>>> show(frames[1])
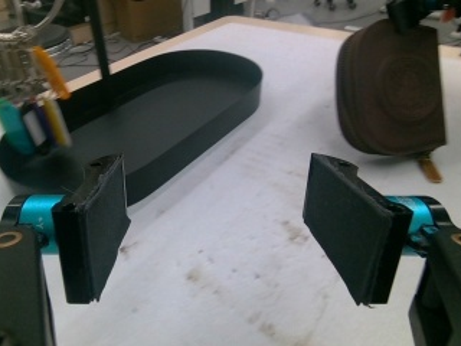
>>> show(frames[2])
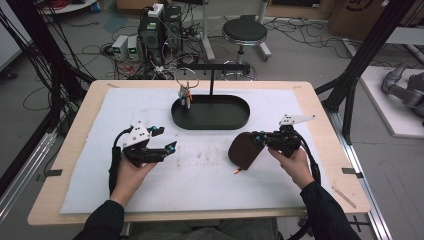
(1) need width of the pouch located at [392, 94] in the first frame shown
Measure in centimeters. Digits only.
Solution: 8.5
